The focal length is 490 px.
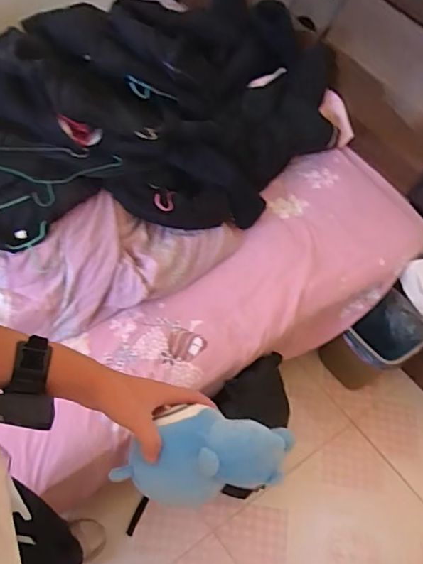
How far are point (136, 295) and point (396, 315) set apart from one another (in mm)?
847

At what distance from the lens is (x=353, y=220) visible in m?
1.55

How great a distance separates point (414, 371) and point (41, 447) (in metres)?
1.19

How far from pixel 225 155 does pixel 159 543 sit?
114.4 cm

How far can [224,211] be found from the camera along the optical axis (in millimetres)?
1434

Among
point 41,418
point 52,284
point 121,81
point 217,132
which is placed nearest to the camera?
point 41,418

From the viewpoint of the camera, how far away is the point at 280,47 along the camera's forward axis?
1618mm

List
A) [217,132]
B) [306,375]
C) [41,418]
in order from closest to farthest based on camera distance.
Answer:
[41,418] → [217,132] → [306,375]

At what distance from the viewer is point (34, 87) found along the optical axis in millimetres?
1305

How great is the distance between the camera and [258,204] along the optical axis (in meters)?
1.49

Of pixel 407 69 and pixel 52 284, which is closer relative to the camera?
pixel 52 284

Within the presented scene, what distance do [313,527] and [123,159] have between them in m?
1.19

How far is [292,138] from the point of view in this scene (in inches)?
63.75

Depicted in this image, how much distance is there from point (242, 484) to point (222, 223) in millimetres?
952

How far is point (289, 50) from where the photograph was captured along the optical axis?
5.358 ft

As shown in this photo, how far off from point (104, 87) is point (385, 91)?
0.98 m

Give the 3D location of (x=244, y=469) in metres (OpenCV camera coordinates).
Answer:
(0.034, 0.190, 0.481)

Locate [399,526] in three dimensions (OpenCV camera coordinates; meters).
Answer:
(0.565, 0.738, 1.448)

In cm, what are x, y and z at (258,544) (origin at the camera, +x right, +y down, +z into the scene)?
(13.9, 76.7, 136.6)

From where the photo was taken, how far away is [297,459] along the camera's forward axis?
1475mm

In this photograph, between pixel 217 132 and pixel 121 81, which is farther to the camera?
pixel 217 132

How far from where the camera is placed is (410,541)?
56.05 inches

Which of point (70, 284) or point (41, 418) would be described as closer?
point (41, 418)
